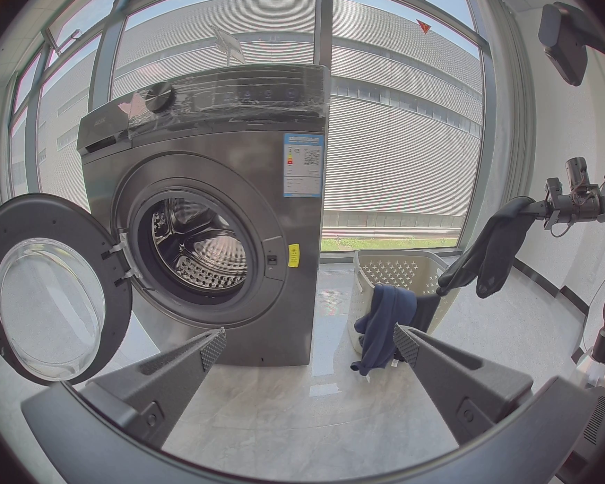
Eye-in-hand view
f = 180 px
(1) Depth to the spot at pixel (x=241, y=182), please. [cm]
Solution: 30.6 cm
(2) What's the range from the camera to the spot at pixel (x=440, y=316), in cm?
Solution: 53.0 cm
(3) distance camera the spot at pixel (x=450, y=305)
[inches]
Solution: 20.0 in
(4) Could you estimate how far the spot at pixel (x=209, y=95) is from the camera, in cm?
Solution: 22.6 cm
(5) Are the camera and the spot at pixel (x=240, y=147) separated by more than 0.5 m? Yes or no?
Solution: no
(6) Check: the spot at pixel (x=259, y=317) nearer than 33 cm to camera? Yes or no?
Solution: no
